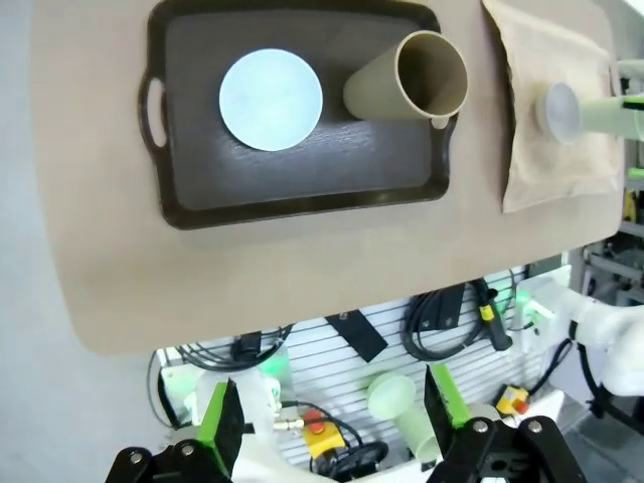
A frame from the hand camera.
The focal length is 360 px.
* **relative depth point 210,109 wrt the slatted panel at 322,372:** -30.7 centimetres
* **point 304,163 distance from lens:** 47.4 centimetres
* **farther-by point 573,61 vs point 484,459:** 50.8 centimetres
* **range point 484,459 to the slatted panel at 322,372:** 67.4 centimetres
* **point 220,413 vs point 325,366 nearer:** point 220,413
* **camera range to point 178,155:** 41.3 centimetres
